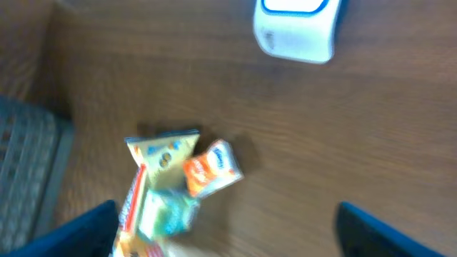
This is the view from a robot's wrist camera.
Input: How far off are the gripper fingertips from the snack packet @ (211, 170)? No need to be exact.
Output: 20 cm
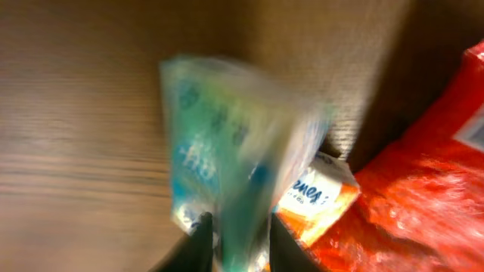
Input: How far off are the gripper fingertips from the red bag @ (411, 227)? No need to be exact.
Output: 8 cm
